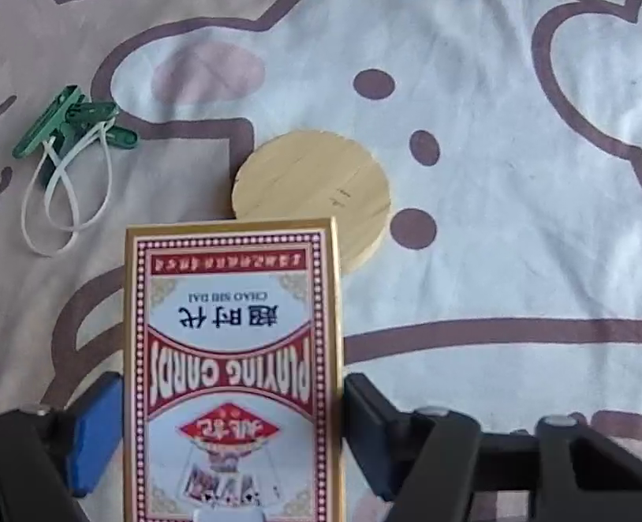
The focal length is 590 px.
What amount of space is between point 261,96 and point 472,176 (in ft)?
0.355

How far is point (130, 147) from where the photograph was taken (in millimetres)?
267

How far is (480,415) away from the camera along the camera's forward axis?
0.221 m

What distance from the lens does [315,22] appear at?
0.302 metres

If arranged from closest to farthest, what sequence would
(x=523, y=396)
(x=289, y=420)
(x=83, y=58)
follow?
(x=289, y=420) → (x=523, y=396) → (x=83, y=58)

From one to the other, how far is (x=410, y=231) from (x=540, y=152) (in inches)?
3.25

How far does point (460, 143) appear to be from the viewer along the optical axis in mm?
272

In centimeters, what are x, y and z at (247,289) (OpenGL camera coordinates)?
(-1.7, -0.7, -13.7)

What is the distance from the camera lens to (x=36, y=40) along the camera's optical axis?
30.2cm

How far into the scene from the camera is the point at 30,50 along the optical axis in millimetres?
299

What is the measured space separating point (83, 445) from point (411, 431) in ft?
0.195

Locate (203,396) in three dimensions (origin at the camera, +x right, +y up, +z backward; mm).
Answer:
(-26, -31, -131)

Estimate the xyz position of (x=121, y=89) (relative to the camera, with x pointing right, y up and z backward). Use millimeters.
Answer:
(-102, 89, -282)

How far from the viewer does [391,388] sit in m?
0.226

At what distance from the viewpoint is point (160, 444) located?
0.128 m

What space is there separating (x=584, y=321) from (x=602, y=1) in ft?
0.722

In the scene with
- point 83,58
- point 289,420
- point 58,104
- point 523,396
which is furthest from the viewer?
point 83,58

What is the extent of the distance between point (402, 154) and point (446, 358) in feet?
0.316

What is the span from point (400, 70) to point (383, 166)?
2.36 inches

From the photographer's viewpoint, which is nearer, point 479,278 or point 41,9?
point 479,278

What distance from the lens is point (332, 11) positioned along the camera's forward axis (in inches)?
12.04

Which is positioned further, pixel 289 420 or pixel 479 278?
pixel 479 278
